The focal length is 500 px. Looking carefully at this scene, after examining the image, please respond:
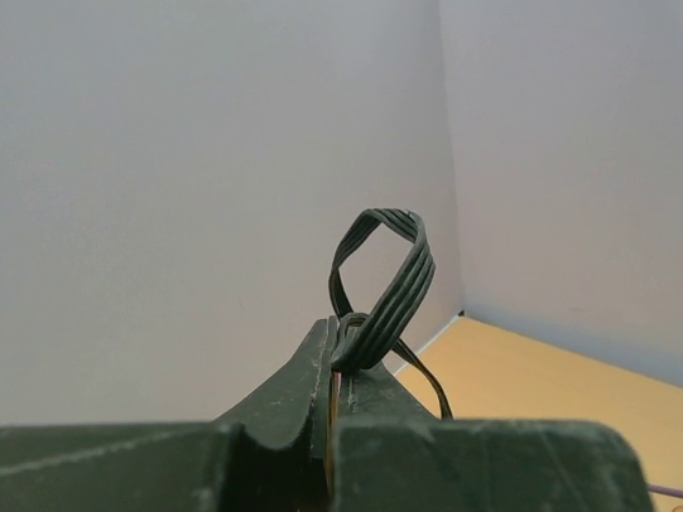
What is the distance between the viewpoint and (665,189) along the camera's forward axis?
731mm

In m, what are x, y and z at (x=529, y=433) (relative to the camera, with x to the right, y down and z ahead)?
(0.012, 0.012, 0.032)

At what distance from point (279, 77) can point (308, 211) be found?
0.192 m

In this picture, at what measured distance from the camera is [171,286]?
0.624 m

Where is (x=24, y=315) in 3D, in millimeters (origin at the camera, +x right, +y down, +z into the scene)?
(-327, 62, 517)

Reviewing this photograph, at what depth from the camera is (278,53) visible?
65.0 cm

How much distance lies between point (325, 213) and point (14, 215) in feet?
1.342

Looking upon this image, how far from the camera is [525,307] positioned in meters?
1.008

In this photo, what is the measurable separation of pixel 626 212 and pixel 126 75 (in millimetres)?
744

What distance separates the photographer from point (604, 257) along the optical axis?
846mm

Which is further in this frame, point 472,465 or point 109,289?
point 109,289

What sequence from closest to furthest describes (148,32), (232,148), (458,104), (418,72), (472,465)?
1. (472,465)
2. (148,32)
3. (232,148)
4. (418,72)
5. (458,104)

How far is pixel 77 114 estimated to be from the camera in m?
0.508

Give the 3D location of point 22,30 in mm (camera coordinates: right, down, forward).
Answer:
(-287, -202, 462)

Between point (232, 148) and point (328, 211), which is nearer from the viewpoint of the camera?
point (232, 148)

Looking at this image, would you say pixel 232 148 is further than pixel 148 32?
Yes

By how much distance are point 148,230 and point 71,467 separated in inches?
23.38

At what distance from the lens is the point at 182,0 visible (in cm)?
55.2

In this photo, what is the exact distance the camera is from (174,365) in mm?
654

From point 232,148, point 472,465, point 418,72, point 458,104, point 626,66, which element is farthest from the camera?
point 458,104

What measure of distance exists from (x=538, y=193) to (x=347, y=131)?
37.2cm

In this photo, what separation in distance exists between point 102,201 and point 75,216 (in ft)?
0.105

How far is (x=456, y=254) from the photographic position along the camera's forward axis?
41.89 inches
